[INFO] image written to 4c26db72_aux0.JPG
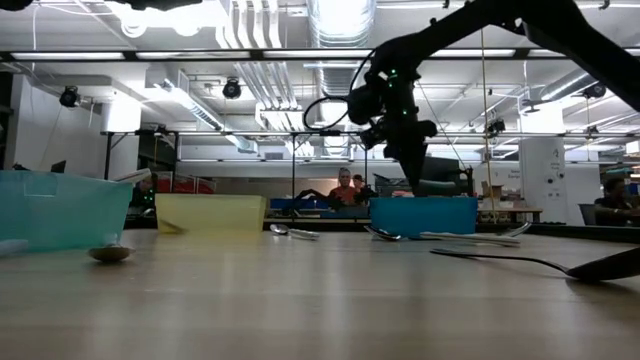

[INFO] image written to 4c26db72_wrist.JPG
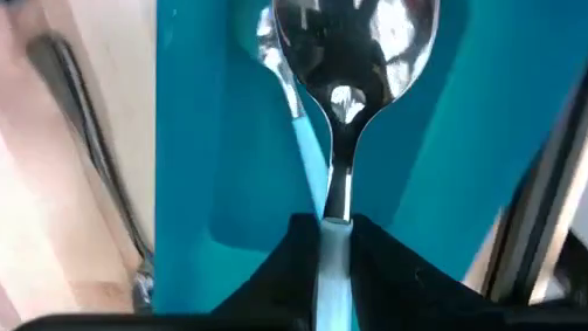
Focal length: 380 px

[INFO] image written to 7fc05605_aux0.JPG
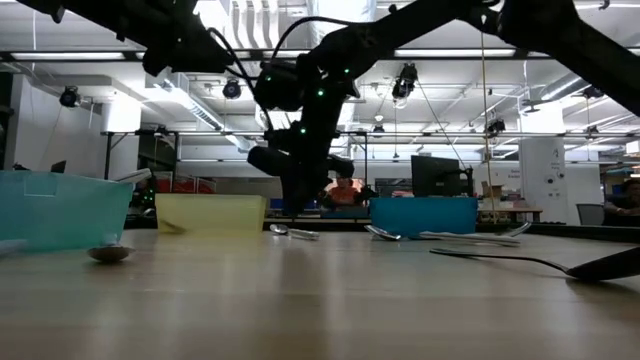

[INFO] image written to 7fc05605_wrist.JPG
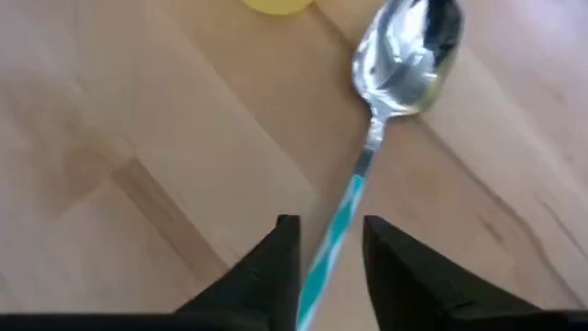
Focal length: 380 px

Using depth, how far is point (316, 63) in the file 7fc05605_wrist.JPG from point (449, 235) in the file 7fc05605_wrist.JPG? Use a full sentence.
The distance from point (316, 63) in the file 7fc05605_wrist.JPG to point (449, 235) in the file 7fc05605_wrist.JPG is 86 mm.

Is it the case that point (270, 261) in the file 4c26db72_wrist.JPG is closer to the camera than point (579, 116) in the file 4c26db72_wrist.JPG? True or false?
true

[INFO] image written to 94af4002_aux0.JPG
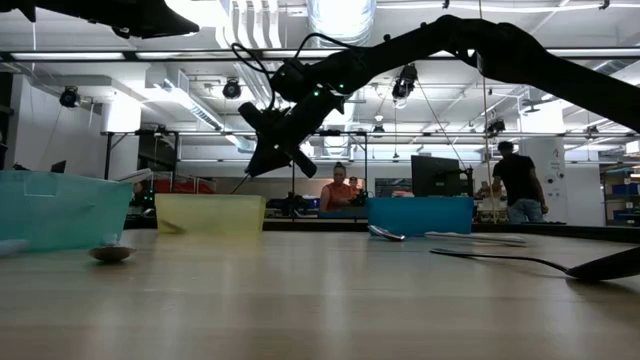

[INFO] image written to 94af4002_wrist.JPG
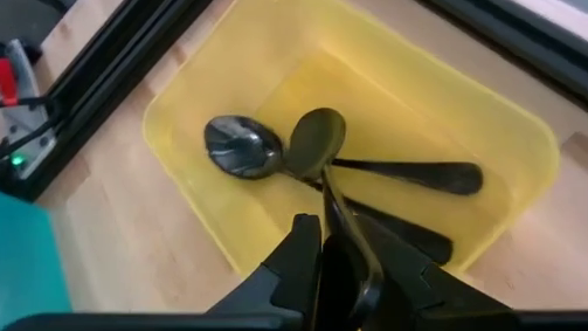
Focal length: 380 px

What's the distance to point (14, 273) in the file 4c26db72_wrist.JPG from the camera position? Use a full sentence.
The estimated depth of point (14, 273) in the file 4c26db72_wrist.JPG from the camera is 245 mm.

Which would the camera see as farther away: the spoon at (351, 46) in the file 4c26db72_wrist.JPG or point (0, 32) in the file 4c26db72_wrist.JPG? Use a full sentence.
Looking at the spoon at (351, 46) in the file 4c26db72_wrist.JPG and point (0, 32) in the file 4c26db72_wrist.JPG, the one further back is point (0, 32) in the file 4c26db72_wrist.JPG.

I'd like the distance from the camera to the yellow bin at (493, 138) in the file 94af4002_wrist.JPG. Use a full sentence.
The yellow bin at (493, 138) in the file 94af4002_wrist.JPG has a depth from the camera of 185 mm.

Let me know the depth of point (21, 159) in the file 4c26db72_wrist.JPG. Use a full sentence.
From the look of it, point (21, 159) in the file 4c26db72_wrist.JPG is 207 mm from the camera.

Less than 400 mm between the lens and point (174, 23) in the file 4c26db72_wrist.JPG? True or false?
true

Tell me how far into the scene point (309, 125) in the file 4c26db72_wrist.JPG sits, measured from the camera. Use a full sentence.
The distance between the lens and point (309, 125) in the file 4c26db72_wrist.JPG is 190 mm.

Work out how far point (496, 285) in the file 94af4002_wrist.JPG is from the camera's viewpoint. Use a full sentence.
Relative to the camera, point (496, 285) in the file 94af4002_wrist.JPG sits at a depth of 178 mm.

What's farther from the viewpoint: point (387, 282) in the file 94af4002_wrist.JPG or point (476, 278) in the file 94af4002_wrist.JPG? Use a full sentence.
Comparing point (387, 282) in the file 94af4002_wrist.JPG with point (476, 278) in the file 94af4002_wrist.JPG, the object at greater depth is point (476, 278) in the file 94af4002_wrist.JPG.

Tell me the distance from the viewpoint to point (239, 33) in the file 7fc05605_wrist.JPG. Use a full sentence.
The range from the camera to point (239, 33) in the file 7fc05605_wrist.JPG is 151 mm.

